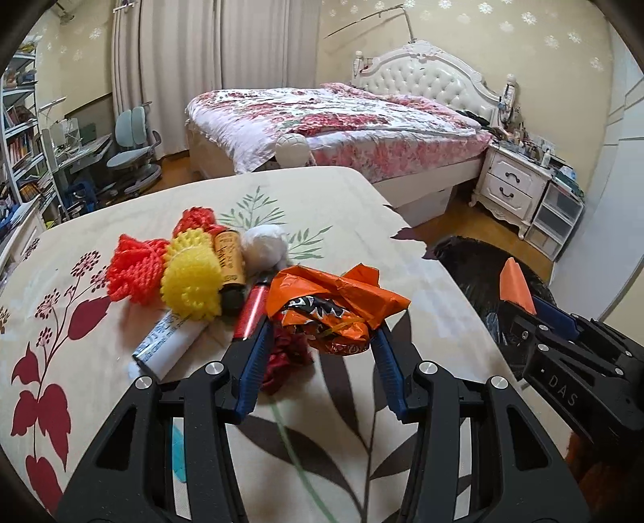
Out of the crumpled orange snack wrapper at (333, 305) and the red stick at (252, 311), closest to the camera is the crumpled orange snack wrapper.
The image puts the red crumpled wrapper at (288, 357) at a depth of 15.3 cm.
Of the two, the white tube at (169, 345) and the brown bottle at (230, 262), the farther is the brown bottle.
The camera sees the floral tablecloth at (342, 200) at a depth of 34.7 cm.
